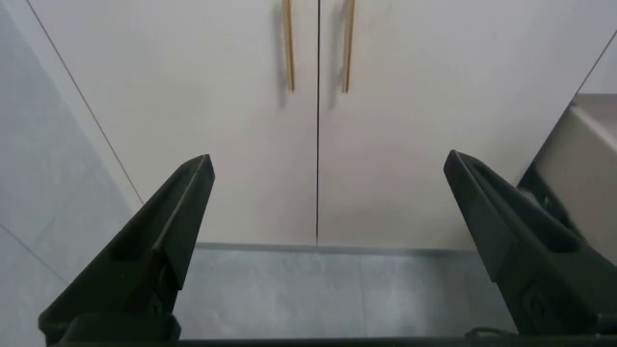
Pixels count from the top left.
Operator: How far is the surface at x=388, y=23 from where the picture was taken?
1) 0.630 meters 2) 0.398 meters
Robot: 2)
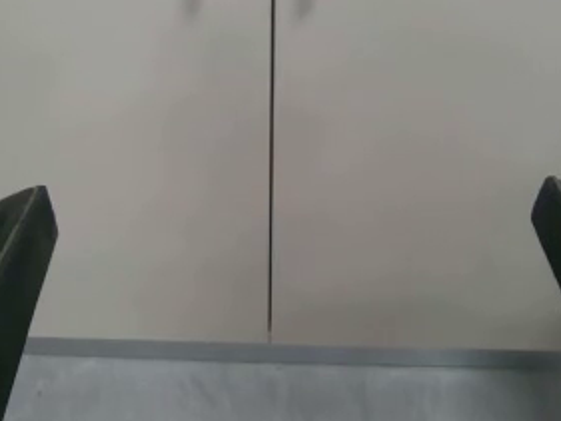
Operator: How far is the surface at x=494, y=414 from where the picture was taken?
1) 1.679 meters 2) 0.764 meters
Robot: 2)
